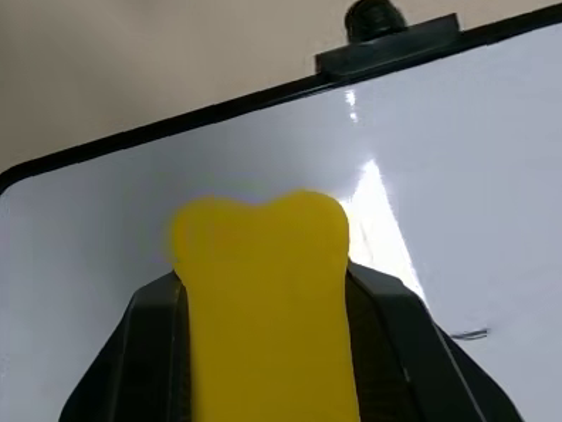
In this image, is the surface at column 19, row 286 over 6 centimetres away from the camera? Yes
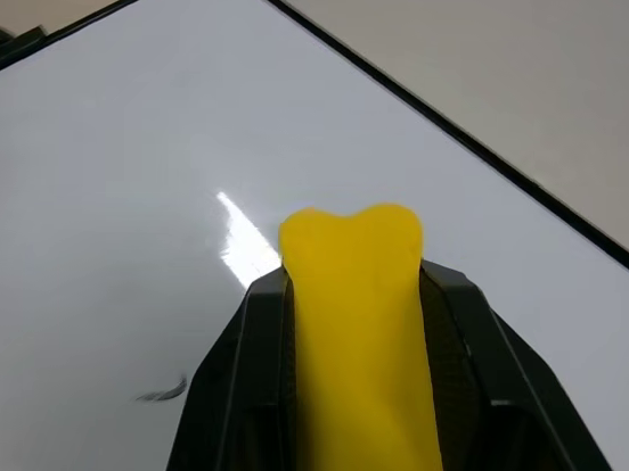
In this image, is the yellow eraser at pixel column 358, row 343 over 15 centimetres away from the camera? No
